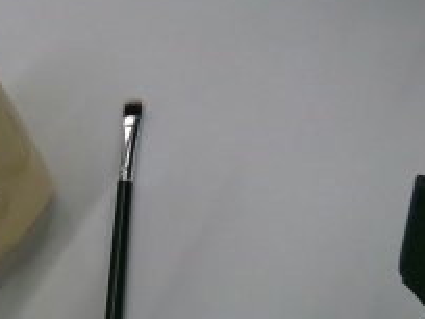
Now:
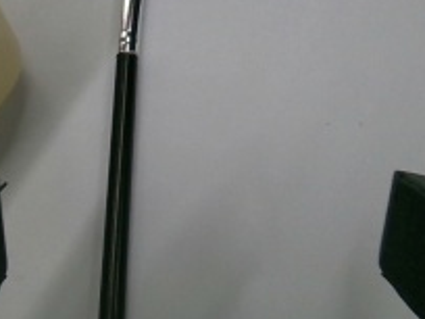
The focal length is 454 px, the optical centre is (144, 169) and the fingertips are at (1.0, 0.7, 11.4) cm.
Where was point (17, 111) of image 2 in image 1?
[47, 224]
